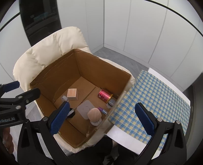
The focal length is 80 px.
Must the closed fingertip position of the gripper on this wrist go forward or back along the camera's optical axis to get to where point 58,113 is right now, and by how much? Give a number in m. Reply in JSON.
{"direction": "back", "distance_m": 0.054}

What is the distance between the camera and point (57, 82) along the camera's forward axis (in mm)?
372

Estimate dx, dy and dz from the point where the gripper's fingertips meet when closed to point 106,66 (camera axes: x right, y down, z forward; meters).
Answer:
(0.017, -0.088, 0.172)

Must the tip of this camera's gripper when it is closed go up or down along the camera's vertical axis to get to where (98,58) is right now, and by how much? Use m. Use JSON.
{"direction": "up", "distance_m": 0.122}

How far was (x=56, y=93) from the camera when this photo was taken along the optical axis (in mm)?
398

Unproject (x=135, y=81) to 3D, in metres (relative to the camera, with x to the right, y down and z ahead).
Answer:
(0.188, 0.007, 0.416)

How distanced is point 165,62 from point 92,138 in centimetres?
125.8

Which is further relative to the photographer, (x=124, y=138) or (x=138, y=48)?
(x=138, y=48)

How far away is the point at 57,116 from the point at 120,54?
142.8cm

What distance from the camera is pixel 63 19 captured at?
0.564m

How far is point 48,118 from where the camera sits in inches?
2.42

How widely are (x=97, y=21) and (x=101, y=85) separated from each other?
1076 millimetres

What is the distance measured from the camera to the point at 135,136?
0.269m

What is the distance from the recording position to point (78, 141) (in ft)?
0.588

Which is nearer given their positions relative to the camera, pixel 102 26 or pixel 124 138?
pixel 124 138

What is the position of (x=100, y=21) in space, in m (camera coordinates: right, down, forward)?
(-0.028, -0.936, 0.996)

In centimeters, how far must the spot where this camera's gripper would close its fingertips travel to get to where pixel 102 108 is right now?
27.9

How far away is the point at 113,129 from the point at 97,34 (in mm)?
1310

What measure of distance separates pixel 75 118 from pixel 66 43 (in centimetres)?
43.4

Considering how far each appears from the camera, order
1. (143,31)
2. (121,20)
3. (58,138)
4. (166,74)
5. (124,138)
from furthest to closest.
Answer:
(166,74), (121,20), (143,31), (124,138), (58,138)

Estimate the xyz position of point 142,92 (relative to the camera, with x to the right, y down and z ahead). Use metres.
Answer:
(0.236, 0.074, 0.404)

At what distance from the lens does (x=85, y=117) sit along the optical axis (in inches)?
13.43

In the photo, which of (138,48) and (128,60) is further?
(128,60)

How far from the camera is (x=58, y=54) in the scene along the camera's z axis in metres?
0.409

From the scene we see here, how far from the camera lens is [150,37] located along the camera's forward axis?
0.795m

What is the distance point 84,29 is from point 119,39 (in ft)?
1.971

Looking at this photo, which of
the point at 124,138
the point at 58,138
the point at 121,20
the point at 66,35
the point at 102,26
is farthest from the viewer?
the point at 102,26
